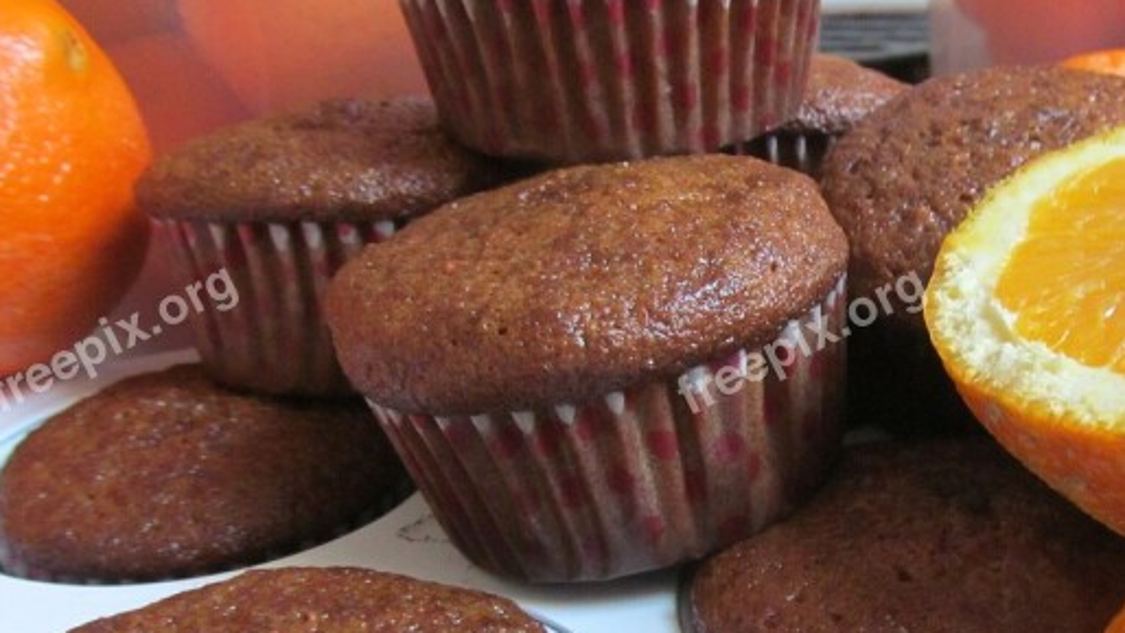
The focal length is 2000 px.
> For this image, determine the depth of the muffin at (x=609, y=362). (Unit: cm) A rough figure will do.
About 27 centimetres.
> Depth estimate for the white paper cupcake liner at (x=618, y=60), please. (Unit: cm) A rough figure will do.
Maybe 31 centimetres.
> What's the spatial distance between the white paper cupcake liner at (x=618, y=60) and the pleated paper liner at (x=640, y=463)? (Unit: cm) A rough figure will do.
Straight line: 7 centimetres.
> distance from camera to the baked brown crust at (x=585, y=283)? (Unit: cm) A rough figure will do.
Close to 27 centimetres.
